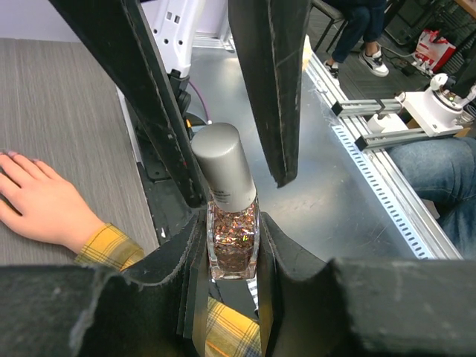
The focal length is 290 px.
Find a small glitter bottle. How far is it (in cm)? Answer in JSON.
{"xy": [233, 210], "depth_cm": 10.6}
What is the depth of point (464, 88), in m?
0.781
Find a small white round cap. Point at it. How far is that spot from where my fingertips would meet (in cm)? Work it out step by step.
Where the fingertips would meet: pixel (232, 215), depth ≈ 14.9 cm
Small white round cap: pixel (217, 148), depth ≈ 8.6 cm
Forward = object depth - fingertip depth = 8.6 - 14.9 = -6.3 cm
Right of the fingertips ≈ -0.3 cm
Down from the fingertips ≈ -2.8 cm
Straight-line distance = √(forward² + right² + down²) = √((-6.3)² + (-0.3)² + (-2.8)²) = 6.9 cm
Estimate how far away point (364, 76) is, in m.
2.671
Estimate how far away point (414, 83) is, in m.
3.004
